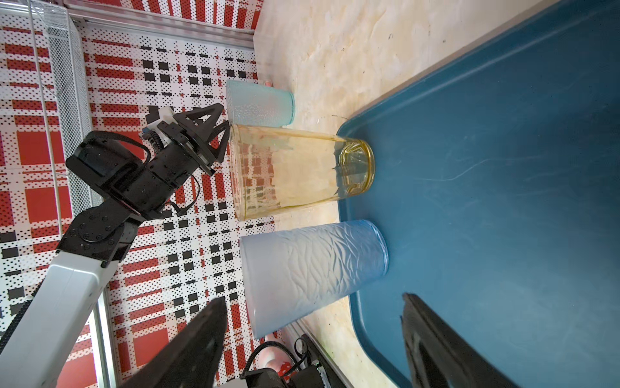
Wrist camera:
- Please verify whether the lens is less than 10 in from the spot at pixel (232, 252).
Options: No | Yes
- No
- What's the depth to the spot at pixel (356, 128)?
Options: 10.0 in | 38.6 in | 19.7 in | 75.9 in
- 10.0 in
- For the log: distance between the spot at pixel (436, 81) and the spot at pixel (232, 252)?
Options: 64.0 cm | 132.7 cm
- 64.0 cm
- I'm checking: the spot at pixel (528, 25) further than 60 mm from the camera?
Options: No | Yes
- Yes
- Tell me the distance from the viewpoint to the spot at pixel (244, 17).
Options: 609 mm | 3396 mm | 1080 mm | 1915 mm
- 609 mm
